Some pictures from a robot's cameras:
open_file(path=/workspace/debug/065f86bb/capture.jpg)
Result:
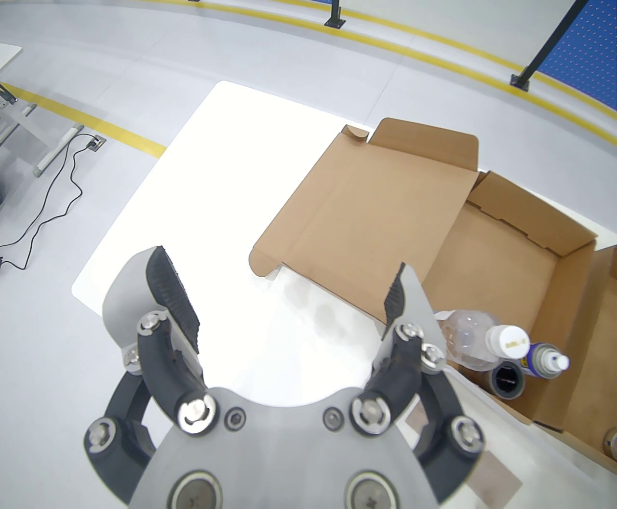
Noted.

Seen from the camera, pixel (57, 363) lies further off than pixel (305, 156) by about 66.9 cm.
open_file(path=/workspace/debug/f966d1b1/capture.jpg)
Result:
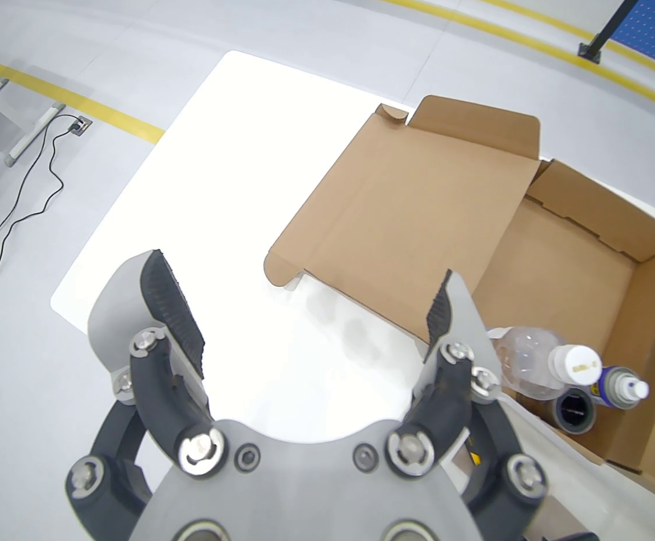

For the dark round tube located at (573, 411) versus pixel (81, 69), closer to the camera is the dark round tube located at (573, 411).
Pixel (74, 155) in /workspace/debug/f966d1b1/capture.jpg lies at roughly 141.3 cm from the camera.
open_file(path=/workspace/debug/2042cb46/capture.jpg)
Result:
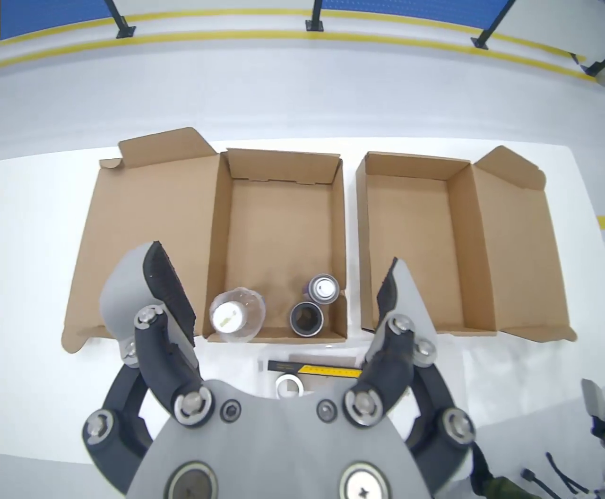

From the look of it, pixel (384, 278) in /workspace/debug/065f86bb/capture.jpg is 34.9 cm from the camera.
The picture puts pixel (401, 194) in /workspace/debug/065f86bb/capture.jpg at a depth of 39.6 cm.
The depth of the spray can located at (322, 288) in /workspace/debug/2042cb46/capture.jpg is 31.8 cm.
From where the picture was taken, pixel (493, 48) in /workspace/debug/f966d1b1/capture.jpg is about 154.7 cm away.
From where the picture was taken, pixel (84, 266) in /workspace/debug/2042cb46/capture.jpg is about 39.9 cm away.
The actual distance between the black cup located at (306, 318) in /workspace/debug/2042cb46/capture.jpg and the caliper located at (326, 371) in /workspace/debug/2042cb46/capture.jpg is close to 11.2 cm.
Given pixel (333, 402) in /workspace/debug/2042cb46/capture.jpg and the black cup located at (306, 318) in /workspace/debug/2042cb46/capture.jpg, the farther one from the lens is the black cup located at (306, 318) in /workspace/debug/2042cb46/capture.jpg.
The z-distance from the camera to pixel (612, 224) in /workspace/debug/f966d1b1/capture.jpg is 38.5 cm.
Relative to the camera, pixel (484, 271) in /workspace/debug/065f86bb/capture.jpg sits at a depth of 39.0 cm.
